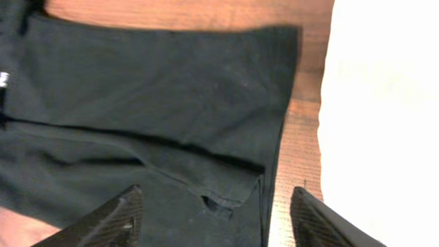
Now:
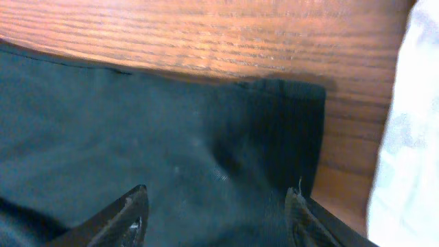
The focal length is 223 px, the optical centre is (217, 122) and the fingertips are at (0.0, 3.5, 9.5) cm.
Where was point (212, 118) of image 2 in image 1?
[237, 53]
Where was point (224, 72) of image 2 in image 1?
[240, 27]
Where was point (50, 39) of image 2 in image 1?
[111, 17]
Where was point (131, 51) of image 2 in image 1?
[176, 20]
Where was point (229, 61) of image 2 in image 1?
[243, 21]
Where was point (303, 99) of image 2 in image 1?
[285, 37]
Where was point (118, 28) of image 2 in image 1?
[165, 6]
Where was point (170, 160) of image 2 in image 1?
[212, 81]
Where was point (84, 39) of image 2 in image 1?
[139, 16]
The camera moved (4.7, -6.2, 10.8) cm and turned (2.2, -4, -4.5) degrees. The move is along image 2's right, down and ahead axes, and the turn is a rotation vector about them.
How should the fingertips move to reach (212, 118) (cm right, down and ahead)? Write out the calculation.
In image 1: (237, 53)
Lens distortion: small
With the camera's turn undone = (237, 53) rotated by (-2.2, 4, 4.5) degrees = (258, 64)
Disparity in y = 64 - 118 = -54 px
Pixels from centre = 64 - 122 = -58 px
Depth = (focal length * move down - pixels from centre * move ahead) / disparity = (223 * (-6.2) - (-58) * 10.8) / (-54) = (-1382.6 - (-626.4)) / (-54) = -756.2 / (-54) = 14.0 cm
Right of the camera = (x - centre x) * depth / focal length = (212 - 217) * 14.0 / 223 = -0.3 cm
Down from the camera = (y - centre y) * depth / focal length = (118 - 122) * 14.0 / 223 = -0.3 cm
Offset = (right, down, depth) - fingertips = (-0.3, -0.3, 14.0) - (0.0, 3.5, 9.5) = (-0.3, -3.8, 4.5) cm
Between the fingers? no
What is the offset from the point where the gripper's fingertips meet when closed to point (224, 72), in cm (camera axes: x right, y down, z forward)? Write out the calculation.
In image 1: (240, 27)
Lens distortion: small
With the camera's turn undone = (240, 27) rotated by (-2.2, 4, 4.5) degrees = (262, 39)
Disparity in x = 262 - 224 = 38 px
Pixels from centre = 262 - 217 = 45 px
Depth = (focal length * move right - pixels from centre * move ahead) / disparity = (223 * 4.7 - 45 * 10.8) / 38 = (1048.1 - 486) / 38 = 562.1 / 38 = 14.8 cm
Right of the camera = (x - centre x) * depth / focal length = (224 - 217) * 14.8 / 223 = 0.5 cm
Down from the camera = (y - centre y) * depth / focal length = (72 - 122) * 14.8 / 223 = -3.3 cm
Offset = (right, down, depth) - fingertips = (0.5, -3.3, 14.8) - (0.0, 3.5, 9.5) = (0.5, -6.8, 5.3) cm
Between the fingers? no
